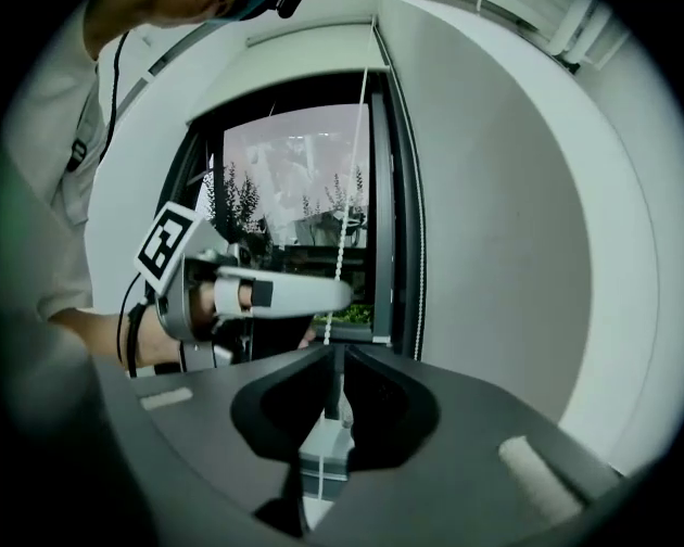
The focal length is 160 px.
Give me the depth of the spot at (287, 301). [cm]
10.9
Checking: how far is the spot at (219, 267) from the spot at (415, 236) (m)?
0.266
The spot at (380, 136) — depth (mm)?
301
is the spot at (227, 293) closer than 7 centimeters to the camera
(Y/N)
N
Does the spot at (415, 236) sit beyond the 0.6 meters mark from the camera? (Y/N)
N
